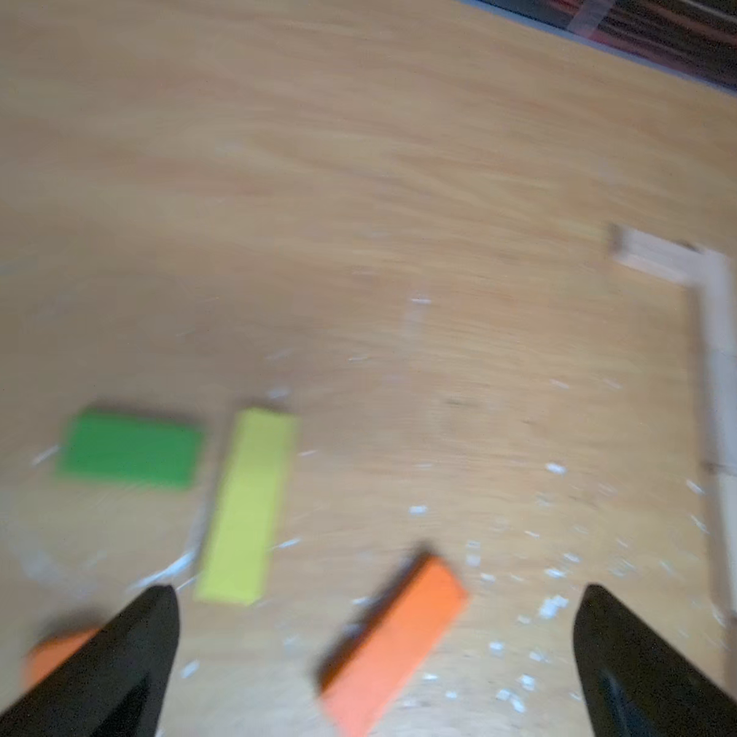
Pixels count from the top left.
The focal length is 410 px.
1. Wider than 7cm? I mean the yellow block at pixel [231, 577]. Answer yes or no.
No
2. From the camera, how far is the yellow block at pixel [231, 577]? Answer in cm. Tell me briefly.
20.7cm, roughly.
